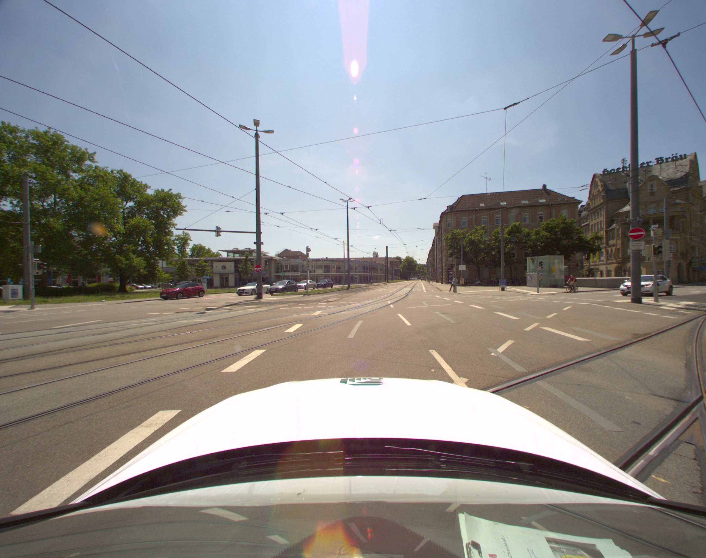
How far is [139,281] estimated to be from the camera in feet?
139

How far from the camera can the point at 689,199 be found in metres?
53.8

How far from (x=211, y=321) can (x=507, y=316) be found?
11226mm

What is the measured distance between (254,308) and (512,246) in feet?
157

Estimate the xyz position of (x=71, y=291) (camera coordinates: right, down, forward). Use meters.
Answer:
(-38.34, 1.92, 35.38)

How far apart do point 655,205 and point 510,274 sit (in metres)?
29.7

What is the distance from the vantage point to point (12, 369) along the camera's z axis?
184 inches

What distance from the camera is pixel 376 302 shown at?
57.3 ft

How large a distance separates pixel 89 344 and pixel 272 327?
14.4 feet

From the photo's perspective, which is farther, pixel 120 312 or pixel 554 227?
pixel 554 227

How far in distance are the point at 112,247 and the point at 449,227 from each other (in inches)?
2337

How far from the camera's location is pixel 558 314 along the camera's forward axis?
10.3 meters

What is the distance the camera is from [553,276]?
34.6 meters

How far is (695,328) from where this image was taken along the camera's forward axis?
297 inches

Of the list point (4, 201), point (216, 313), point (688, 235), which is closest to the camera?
point (216, 313)

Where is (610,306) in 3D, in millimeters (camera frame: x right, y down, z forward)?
(12004, 1357, 12543)

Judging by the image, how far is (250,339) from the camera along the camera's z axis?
6749mm

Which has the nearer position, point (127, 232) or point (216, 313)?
point (216, 313)

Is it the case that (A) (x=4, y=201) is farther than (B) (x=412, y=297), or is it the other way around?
(A) (x=4, y=201)

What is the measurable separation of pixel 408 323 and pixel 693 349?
20.2 feet

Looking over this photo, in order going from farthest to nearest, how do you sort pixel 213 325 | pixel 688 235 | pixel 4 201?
pixel 688 235
pixel 4 201
pixel 213 325

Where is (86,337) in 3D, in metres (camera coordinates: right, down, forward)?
(-7.60, 1.66, 7.39)

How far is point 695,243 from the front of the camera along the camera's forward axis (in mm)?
55227
